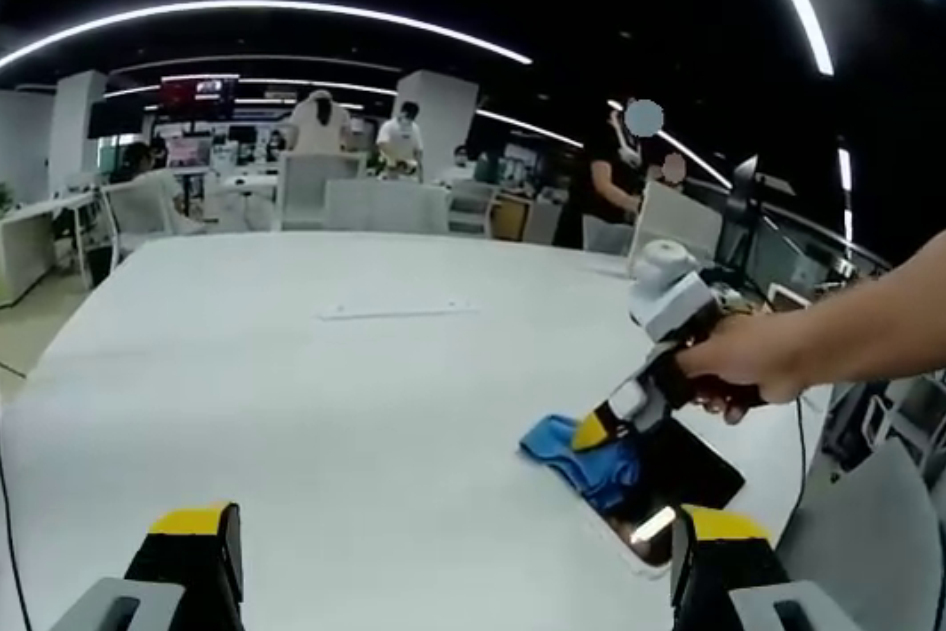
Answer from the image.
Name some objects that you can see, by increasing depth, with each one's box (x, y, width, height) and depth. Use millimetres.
- blue cloth: [521, 416, 117, 98], 297 mm
- gray office chair: [628, 181, 94, 87], 1157 mm
- gray office chair: [324, 180, 126, 55], 1221 mm
- gray office chair: [583, 215, 52, 41], 1652 mm
- gray office chair: [276, 153, 87, 78], 1654 mm
- black computer monitor: [158, 78, 78, 43], 1676 mm
- gray office chair: [448, 181, 52, 57], 3324 mm
- black computer monitor: [228, 126, 30, 20], 4189 mm

